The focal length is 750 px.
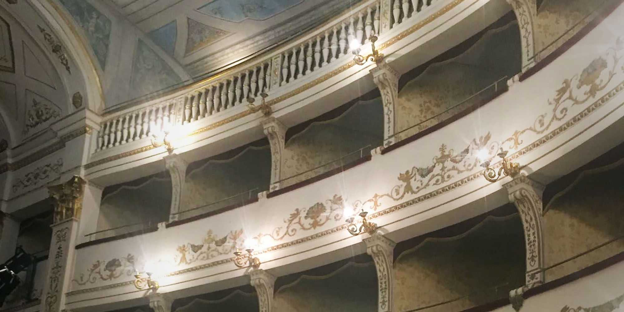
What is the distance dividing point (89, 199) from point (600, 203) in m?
9.46

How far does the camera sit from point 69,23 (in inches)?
598

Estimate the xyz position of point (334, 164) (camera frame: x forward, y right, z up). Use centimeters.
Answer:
(1288, 38, -15)

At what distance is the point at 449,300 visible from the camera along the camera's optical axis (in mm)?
9984

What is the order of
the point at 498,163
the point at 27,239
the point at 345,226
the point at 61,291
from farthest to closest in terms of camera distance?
the point at 27,239, the point at 61,291, the point at 345,226, the point at 498,163

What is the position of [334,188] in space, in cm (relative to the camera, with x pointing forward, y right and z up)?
(1084, 32, -47)

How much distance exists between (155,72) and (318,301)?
7557 mm

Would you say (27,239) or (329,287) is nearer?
(329,287)

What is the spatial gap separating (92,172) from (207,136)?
267 centimetres

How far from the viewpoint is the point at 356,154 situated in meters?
12.7

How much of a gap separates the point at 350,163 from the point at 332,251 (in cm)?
129

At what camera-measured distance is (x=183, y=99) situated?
13891 mm

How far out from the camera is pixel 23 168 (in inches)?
621

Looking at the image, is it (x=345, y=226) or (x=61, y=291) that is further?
(x=61, y=291)

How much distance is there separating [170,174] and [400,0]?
17.6ft

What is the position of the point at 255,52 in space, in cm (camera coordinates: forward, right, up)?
(1603, -119, 220)

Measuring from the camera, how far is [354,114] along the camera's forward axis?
12.3 meters

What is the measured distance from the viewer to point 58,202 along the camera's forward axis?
14188mm

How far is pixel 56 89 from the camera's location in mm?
15688

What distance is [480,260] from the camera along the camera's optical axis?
10.4m

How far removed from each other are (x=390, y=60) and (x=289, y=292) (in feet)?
12.5

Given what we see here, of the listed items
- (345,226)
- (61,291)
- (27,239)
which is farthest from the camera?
(27,239)
